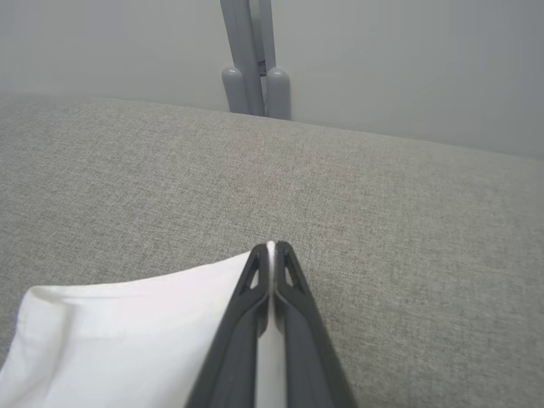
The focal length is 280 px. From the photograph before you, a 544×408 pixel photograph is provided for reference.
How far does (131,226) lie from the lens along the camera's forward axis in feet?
0.504

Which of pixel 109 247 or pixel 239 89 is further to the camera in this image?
pixel 239 89

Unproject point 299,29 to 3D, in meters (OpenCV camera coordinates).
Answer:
(0.037, -0.237, 0.398)

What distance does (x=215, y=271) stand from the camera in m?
0.133

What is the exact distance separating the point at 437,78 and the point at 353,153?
0.286m

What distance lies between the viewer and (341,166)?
0.184 meters

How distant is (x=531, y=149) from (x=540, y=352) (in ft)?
1.388

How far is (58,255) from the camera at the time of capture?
0.474 feet

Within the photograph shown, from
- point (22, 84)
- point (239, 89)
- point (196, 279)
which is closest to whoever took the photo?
point (196, 279)

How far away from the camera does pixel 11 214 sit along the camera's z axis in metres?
0.165

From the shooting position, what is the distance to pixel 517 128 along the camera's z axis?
39.6cm

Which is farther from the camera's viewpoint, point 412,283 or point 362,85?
point 362,85

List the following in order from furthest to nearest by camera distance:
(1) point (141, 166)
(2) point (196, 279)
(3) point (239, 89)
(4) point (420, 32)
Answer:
(3) point (239, 89) → (4) point (420, 32) → (1) point (141, 166) → (2) point (196, 279)

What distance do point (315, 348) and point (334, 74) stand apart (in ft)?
1.453

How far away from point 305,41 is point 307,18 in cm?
2.9

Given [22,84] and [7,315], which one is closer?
[7,315]

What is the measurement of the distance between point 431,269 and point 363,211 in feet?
0.149

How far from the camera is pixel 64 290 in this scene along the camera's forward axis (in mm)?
130

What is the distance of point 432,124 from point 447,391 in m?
0.424

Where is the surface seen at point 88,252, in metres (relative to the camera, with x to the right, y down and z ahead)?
(-0.098, 0.026, 0.144)

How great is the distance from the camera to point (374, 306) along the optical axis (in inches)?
4.96

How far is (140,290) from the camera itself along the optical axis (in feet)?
0.421

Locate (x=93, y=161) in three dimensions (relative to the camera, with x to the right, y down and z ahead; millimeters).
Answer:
(-123, -29, 192)
